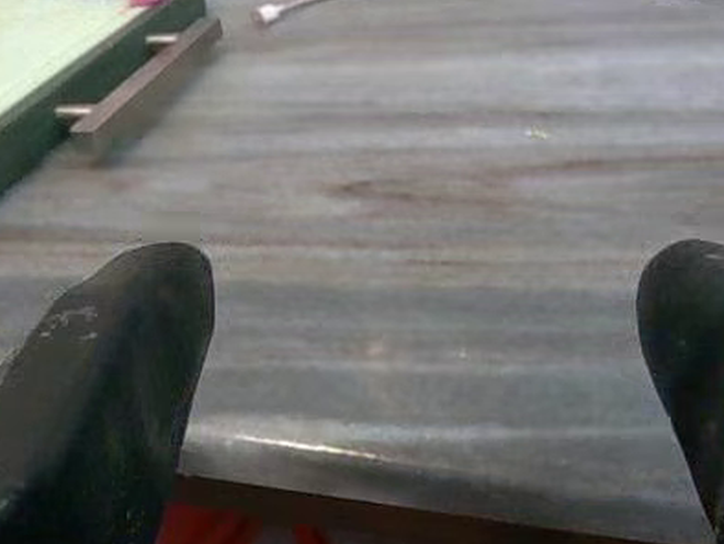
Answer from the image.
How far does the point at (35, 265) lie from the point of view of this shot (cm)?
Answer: ~24.0 cm
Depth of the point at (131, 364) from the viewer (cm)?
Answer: ~7.5 cm
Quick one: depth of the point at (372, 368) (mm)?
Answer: ~196 mm
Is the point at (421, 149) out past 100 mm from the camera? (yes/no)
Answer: Yes
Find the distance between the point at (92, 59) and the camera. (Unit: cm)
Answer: ~33.0 cm
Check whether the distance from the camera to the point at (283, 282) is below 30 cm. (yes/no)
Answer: Yes
